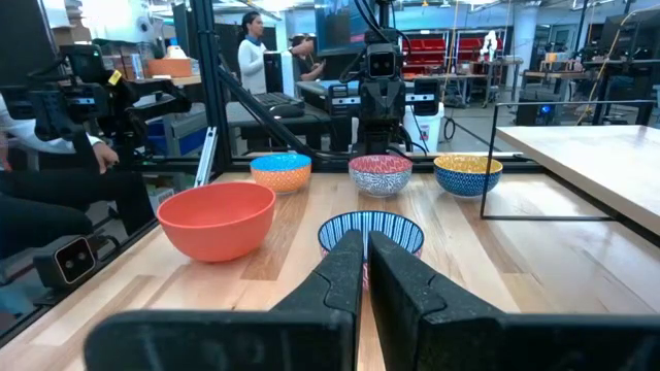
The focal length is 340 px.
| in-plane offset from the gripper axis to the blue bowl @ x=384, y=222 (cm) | 5.1 to the right, 13.3 down |
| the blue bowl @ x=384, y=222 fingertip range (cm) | 32.0 |
